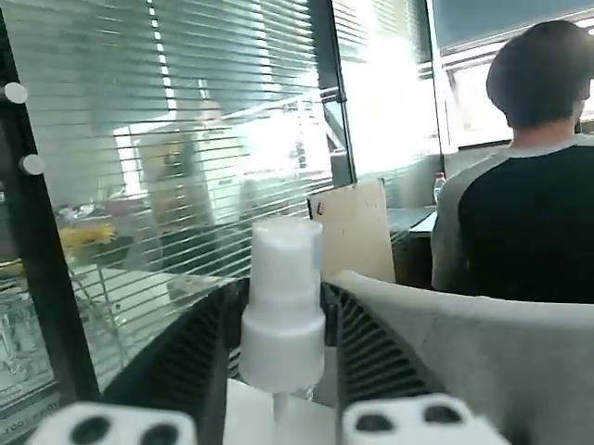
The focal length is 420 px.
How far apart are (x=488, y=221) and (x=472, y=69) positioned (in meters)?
1.516

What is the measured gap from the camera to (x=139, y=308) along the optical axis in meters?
0.776

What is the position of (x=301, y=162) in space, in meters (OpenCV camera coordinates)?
(-0.013, -0.169, 1.171)

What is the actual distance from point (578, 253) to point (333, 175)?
715mm

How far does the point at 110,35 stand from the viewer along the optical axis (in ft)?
2.373

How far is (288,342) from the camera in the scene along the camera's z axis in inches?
4.75

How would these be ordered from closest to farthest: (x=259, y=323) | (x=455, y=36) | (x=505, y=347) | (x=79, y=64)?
(x=259, y=323) < (x=505, y=347) < (x=79, y=64) < (x=455, y=36)

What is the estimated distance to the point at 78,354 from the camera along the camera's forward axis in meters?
0.672

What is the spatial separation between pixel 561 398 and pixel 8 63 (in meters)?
0.811

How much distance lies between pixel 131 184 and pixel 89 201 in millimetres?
81

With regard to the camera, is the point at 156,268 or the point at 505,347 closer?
the point at 505,347

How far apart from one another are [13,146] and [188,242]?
1.158ft

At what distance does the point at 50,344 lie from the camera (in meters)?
0.650

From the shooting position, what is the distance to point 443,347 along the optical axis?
1.700ft

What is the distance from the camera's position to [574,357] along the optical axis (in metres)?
0.437

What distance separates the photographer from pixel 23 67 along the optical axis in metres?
0.613

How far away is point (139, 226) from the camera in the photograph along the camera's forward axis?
0.773 metres

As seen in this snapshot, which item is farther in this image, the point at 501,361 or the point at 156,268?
the point at 156,268

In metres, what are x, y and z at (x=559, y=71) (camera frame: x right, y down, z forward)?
(0.434, -0.259, 0.719)

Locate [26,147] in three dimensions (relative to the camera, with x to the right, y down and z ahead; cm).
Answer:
(-39.7, -10.7, 59.6)

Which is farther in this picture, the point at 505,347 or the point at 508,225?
the point at 508,225

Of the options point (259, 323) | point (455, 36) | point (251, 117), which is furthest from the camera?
point (455, 36)

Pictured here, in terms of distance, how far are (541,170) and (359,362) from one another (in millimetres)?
790
